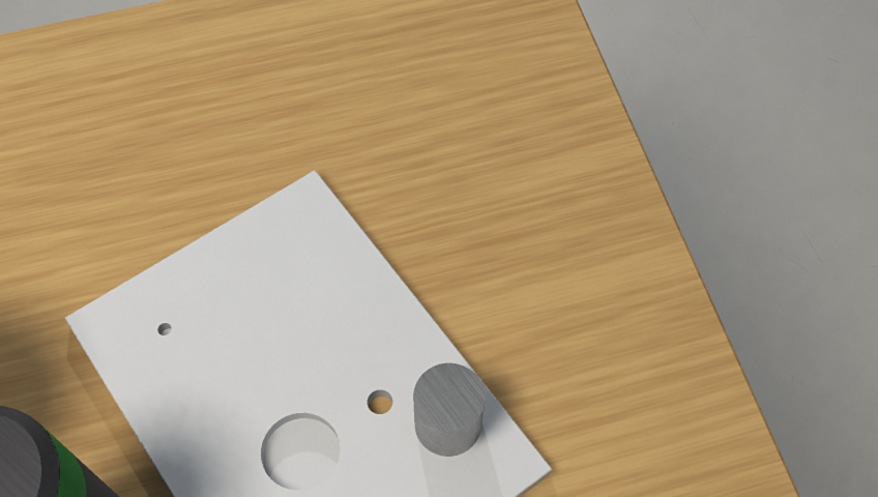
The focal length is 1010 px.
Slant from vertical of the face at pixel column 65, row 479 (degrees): 0
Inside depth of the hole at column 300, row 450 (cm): 0.8
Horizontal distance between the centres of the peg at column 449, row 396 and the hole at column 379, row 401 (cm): 3.2
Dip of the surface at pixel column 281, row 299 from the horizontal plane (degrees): 0
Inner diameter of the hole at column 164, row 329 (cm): 0.6
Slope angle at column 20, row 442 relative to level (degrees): 0
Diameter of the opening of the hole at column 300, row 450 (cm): 3.5
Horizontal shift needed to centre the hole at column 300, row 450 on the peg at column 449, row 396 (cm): 6.6
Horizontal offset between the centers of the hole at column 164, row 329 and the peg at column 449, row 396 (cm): 13.9
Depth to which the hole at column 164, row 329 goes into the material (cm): 0.7
